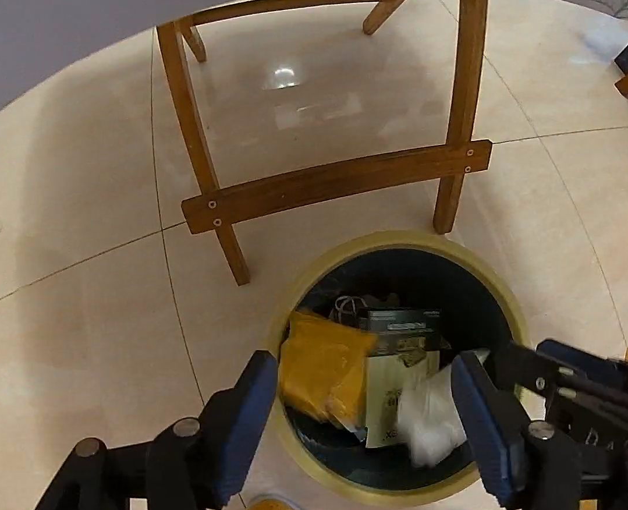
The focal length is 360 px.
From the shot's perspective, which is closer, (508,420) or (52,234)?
(508,420)

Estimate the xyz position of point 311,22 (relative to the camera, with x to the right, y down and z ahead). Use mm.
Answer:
(-22, -543, 715)

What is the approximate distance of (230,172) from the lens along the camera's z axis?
1.938 ft

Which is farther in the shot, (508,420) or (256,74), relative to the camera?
(256,74)

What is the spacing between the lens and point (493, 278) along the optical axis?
0.292 metres

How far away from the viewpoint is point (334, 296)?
1.280 ft

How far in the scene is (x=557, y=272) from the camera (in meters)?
0.548

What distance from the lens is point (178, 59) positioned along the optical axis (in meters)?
0.291

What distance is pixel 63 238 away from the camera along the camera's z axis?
55.5 centimetres

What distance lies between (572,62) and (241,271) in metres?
1.085

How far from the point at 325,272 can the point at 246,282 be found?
0.268 m

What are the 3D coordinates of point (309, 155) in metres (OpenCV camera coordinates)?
(-0.010, -0.170, 0.602)

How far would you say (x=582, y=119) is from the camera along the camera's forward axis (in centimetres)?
67.3

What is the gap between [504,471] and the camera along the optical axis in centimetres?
5.9

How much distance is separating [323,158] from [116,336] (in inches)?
18.03

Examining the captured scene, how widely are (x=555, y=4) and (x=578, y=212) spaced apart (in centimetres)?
97.7

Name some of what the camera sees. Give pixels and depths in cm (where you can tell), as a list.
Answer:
- white wad [428, 418]: 30.9 cm
- round bin [511, 308]: 28.3 cm
- printed carton [403, 333]: 36.8 cm
- yellow packet [323, 374]

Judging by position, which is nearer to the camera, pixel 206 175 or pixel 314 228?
pixel 206 175
